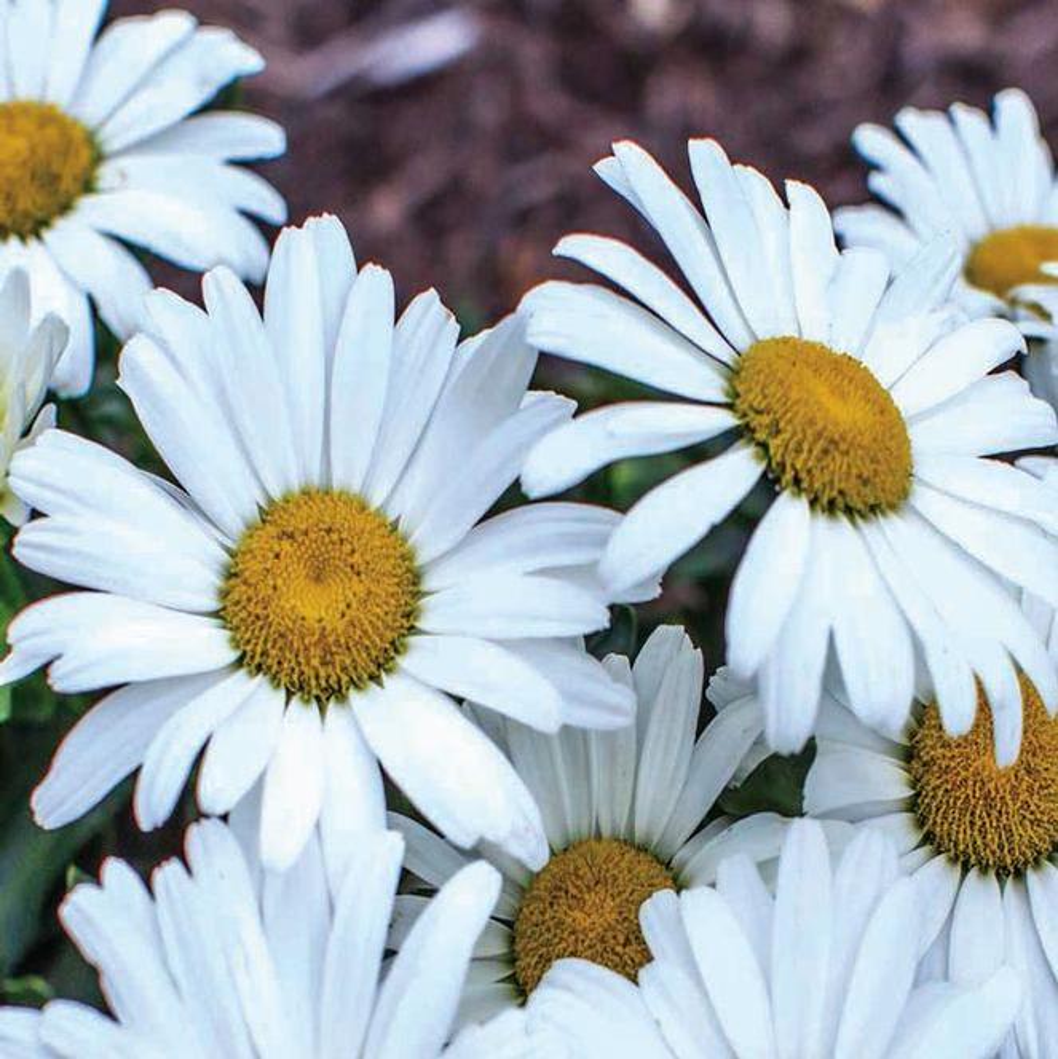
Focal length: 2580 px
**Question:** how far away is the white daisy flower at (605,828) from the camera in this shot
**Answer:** 33.2 cm.

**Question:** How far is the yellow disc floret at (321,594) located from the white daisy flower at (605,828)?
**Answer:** 5.1 cm.

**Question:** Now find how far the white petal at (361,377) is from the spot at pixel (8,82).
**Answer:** 10.1 cm.

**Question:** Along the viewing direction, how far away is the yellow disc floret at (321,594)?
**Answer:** 31.2 cm.

